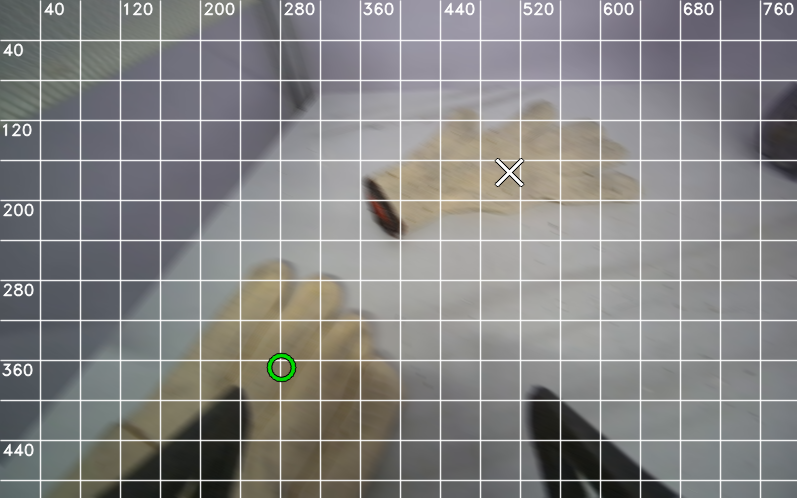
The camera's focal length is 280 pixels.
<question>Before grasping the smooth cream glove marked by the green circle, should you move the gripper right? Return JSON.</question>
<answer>{"estimate": false}</answer>
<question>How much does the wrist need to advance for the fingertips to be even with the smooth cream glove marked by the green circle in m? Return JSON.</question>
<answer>{"estimate_m": 0.051}</answer>
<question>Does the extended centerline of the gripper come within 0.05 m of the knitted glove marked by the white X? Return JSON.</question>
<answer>{"estimate": false}</answer>
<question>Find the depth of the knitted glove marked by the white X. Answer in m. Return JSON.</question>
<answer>{"estimate_m": 0.239}</answer>
